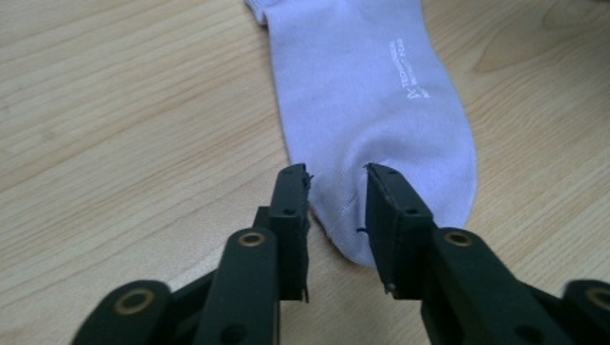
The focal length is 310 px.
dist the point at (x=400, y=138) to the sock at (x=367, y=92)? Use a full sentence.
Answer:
Measured in 3D, the distance from the point at (x=400, y=138) to the sock at (x=367, y=92) is 1.4 inches.
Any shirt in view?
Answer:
no
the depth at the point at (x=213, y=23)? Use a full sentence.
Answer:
As far as I can tell, the point at (x=213, y=23) is 6.4 inches from the camera.
